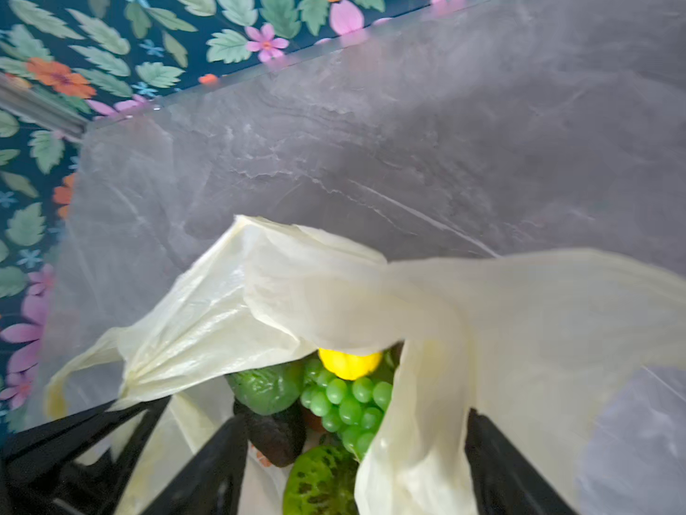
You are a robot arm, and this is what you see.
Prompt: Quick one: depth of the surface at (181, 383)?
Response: Approximately 214 millimeters

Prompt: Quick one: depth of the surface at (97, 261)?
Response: Approximately 521 millimeters

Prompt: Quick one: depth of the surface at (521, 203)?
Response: Approximately 288 millimeters

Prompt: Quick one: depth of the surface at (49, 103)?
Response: Approximately 578 millimeters

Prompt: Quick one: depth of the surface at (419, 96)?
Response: Approximately 349 millimeters

